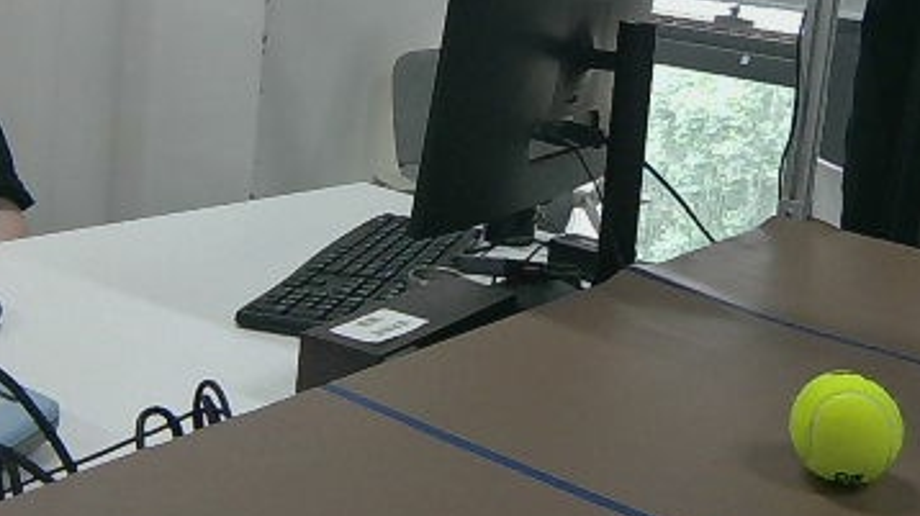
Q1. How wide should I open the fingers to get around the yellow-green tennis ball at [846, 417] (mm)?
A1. 67

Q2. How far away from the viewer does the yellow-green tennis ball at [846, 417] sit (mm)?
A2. 724

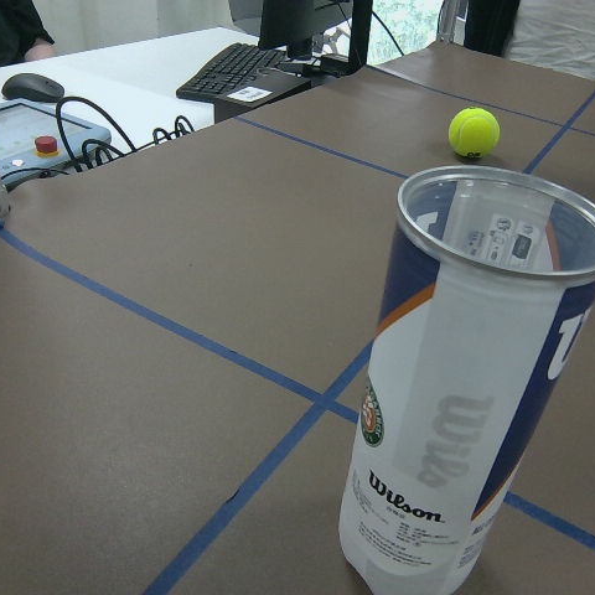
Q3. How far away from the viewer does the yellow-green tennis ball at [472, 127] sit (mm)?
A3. 779

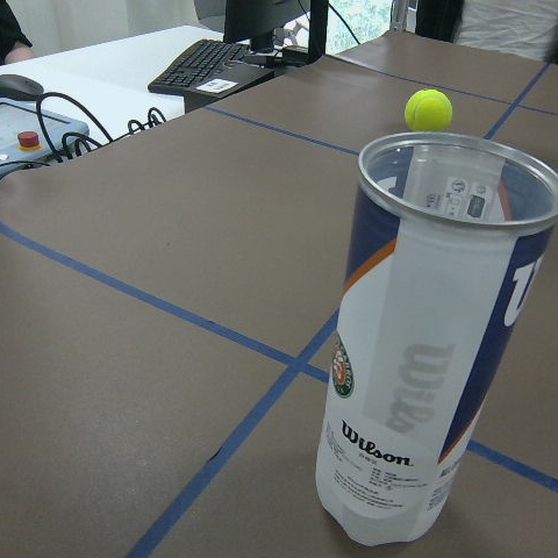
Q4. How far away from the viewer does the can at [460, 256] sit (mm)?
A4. 181

